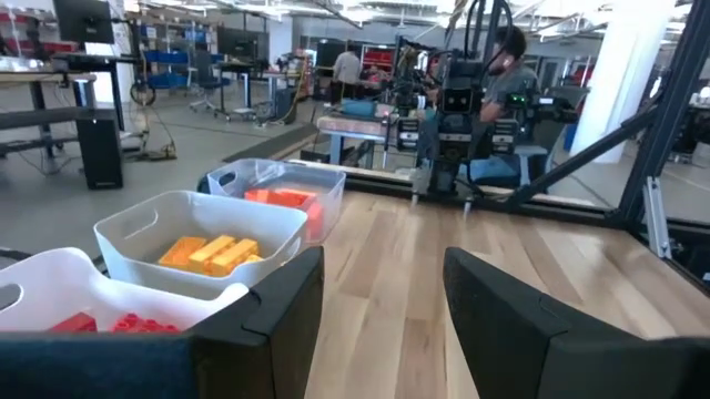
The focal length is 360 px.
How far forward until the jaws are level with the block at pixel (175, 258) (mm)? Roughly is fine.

The block at pixel (175, 258): 269 millimeters.

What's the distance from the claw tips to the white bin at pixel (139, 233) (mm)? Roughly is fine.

Estimated at 403 millimeters.

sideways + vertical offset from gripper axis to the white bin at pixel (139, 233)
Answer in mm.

Move the gripper 265 millimeters left and 119 millimeters down.

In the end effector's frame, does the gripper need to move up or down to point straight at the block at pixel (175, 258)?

In the gripper's own frame, pointing straight at the block at pixel (175, 258) requires the gripper to move down.

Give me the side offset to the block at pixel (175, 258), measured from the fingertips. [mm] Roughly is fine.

Something like 222 millimeters left.

